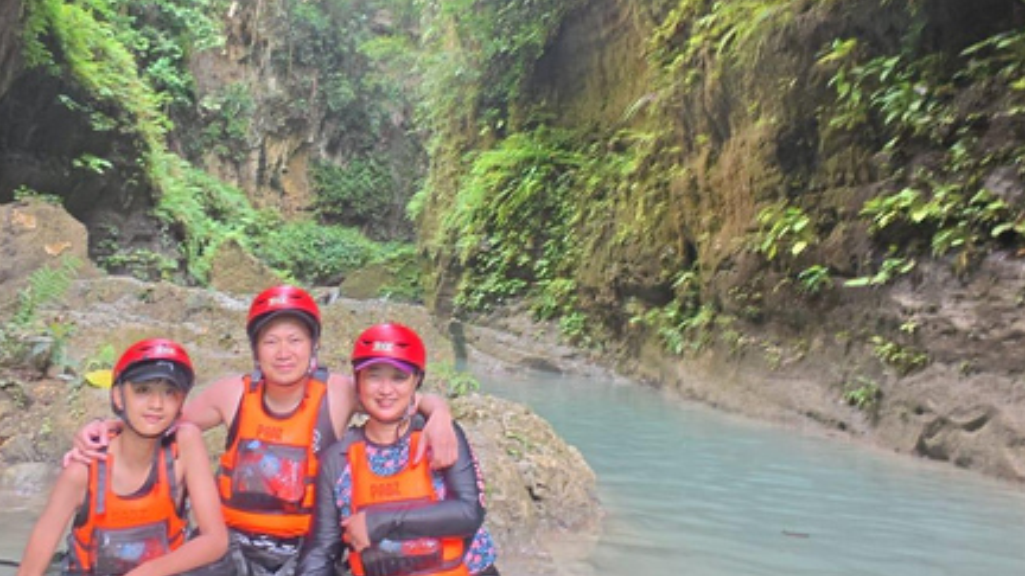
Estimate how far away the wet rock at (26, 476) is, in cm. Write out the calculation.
Endpoints: (0, 478), (55, 478)
Real size: about 29.4 cm
Apparent size = 55 - 0 = 55 px
Focal length: about 910 px
Distance = focal length * real size / apparent size = 910 * 29.4 / 55 = 486.4 cm
